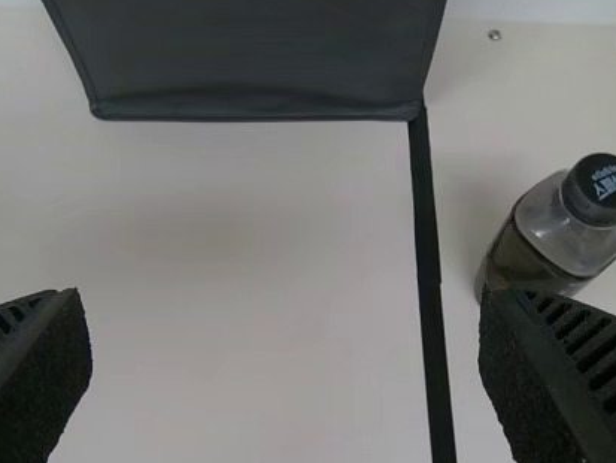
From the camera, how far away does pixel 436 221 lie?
1.619 feet

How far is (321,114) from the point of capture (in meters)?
0.532

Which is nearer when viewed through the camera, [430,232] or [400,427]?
[400,427]

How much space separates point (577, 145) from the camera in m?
0.533

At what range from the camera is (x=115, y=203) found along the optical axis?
0.497 m

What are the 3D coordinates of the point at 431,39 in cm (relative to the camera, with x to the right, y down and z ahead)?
(9.7, -14.9, 46.1)

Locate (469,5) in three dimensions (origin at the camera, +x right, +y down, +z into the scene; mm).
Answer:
(161, -226, 592)

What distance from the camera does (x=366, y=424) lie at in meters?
0.413

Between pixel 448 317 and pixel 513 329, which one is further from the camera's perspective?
pixel 448 317

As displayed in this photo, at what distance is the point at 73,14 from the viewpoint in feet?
1.449

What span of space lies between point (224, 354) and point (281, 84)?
0.228 meters

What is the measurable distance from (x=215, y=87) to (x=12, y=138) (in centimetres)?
18.9

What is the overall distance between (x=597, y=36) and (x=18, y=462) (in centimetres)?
65.8

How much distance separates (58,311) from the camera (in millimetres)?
105

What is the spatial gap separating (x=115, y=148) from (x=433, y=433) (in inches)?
14.02

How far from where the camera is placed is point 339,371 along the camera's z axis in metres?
0.431

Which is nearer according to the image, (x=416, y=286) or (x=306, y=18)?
(x=306, y=18)

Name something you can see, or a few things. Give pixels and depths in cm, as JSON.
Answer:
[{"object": "bottle", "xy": [561, 229], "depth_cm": 33.8}]
